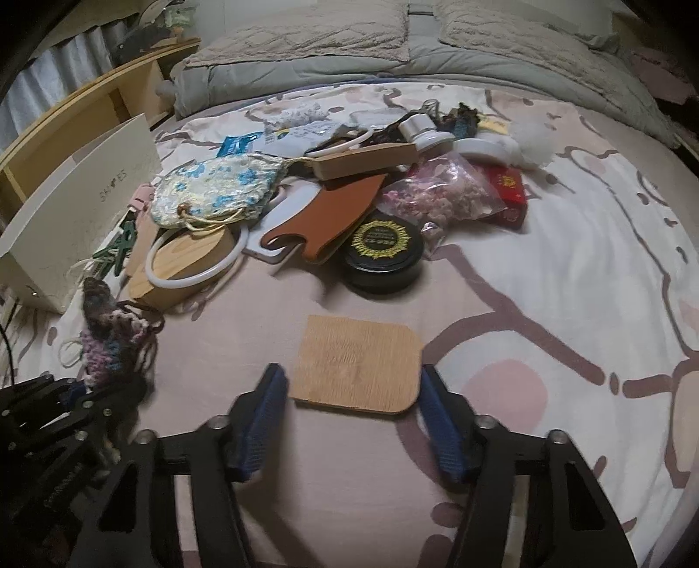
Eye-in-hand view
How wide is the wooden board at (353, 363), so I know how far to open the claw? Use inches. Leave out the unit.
2.1

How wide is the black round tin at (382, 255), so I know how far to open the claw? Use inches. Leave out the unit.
1.6

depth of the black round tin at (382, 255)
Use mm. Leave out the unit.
135

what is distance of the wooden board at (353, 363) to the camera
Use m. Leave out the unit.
0.114

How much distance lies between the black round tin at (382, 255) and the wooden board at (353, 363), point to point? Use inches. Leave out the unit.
2.2

